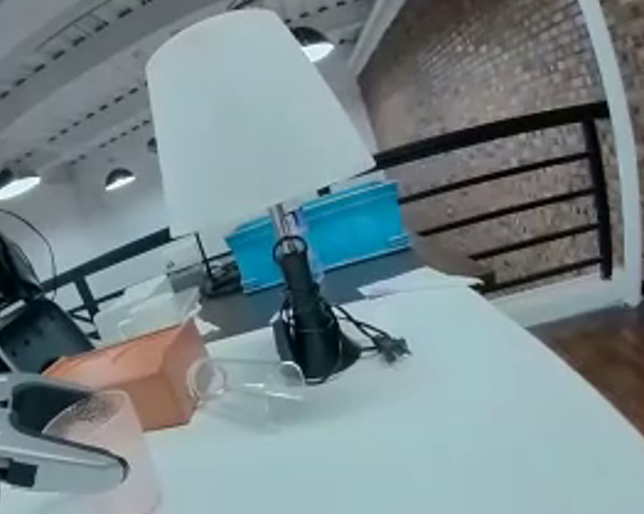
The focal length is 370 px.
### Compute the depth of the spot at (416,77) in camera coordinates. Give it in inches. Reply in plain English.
The spot at (416,77) lies at roughly 173.2 in from the camera.

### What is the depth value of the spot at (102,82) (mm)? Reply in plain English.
The depth of the spot at (102,82) is 3967 mm.

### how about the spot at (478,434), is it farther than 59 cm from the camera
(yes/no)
No

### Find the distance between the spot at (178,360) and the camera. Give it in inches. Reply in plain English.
Seen from the camera, the spot at (178,360) lies at a depth of 15.4 in.

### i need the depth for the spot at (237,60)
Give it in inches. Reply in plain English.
Relative to the camera, the spot at (237,60) sits at a depth of 11.9 in.

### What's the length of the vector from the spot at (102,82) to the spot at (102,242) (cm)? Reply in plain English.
distance from the spot at (102,82) to the spot at (102,242) is roughly 238.4 cm

